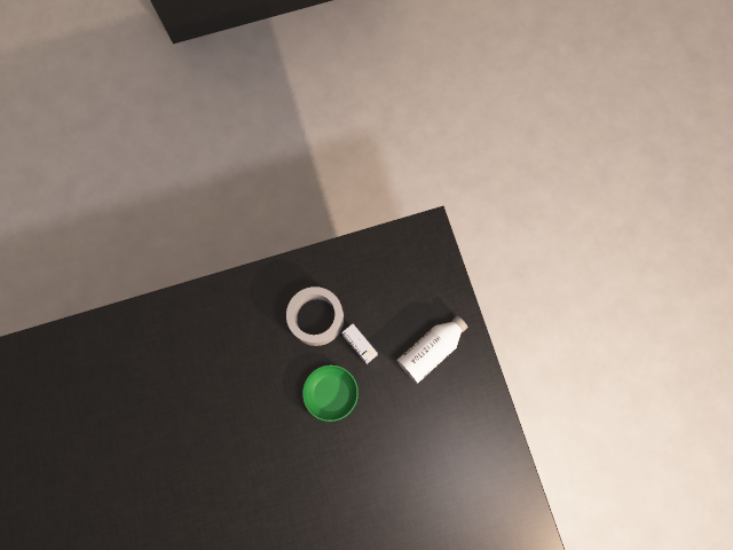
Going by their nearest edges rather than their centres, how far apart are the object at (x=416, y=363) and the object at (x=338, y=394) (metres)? 0.085
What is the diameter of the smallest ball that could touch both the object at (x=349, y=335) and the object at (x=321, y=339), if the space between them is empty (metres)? 0.009
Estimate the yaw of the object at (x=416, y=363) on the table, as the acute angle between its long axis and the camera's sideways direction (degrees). 42
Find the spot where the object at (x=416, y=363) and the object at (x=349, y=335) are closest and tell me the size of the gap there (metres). 0.038
